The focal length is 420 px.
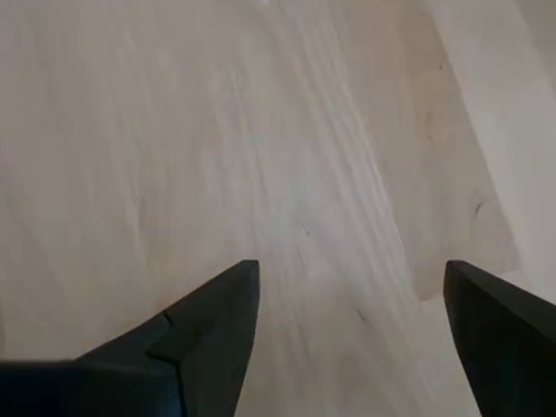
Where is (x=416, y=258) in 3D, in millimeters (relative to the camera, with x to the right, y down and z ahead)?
(54, 20, 161)

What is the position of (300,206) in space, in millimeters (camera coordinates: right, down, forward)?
(9, -1, 161)

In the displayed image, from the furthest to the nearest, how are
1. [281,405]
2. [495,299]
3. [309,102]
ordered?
[309,102] → [281,405] → [495,299]

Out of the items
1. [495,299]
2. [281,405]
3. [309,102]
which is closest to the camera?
[495,299]

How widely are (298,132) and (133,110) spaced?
0.207 ft

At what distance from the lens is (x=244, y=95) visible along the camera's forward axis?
0.168m

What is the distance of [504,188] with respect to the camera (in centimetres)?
17.2

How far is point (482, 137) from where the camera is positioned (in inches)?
6.92

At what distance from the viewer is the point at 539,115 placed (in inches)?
7.14

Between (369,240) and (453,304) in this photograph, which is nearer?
(453,304)

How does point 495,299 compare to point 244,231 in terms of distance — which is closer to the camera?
point 495,299

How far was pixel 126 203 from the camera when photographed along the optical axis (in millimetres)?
155

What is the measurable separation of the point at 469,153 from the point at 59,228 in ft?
0.530

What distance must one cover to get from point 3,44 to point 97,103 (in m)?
0.041

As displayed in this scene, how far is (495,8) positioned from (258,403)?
0.201 metres

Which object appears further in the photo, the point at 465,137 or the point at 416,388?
the point at 465,137

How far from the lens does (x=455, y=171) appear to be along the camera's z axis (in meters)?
0.171

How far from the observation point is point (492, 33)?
0.188 metres

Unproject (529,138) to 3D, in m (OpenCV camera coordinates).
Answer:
(0.112, -0.031, 0.178)

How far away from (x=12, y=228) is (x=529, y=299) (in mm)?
156

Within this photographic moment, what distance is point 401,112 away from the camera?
0.174m

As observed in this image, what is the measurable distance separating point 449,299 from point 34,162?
14.4cm

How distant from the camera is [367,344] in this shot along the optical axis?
153 millimetres
